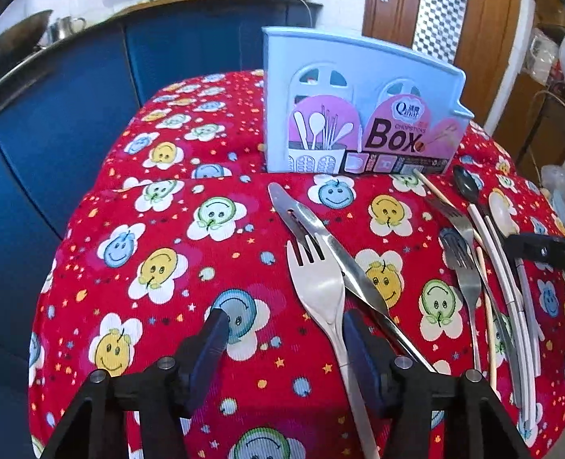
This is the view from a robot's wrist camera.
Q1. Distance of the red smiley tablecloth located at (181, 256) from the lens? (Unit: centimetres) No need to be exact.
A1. Somewhere near 14 centimetres.

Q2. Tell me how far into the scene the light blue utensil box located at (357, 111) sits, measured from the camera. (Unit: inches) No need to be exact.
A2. The camera is 6 inches from the light blue utensil box located at (357, 111).

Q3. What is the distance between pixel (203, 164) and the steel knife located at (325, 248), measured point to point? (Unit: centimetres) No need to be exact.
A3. Estimated: 14 centimetres.

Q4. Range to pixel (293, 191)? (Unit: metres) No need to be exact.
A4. Depth: 0.18 metres.

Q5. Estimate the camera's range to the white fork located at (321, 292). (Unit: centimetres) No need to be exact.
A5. Its depth is about 12 centimetres.

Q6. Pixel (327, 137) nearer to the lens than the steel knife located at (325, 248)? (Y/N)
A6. N

